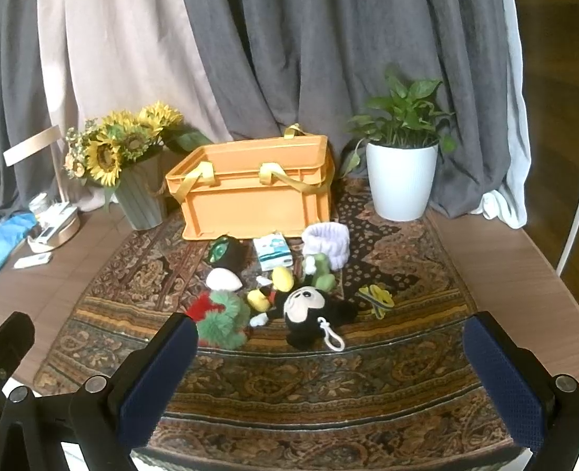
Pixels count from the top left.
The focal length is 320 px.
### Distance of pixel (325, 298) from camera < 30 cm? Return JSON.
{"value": false}

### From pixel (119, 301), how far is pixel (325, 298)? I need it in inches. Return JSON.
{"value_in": 14.0}

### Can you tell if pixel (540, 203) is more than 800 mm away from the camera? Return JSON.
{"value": false}

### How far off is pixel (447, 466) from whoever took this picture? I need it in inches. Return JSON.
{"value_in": 8.9}

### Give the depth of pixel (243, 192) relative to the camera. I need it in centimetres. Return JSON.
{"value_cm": 56.3}

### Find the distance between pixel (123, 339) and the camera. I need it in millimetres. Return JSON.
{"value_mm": 425}

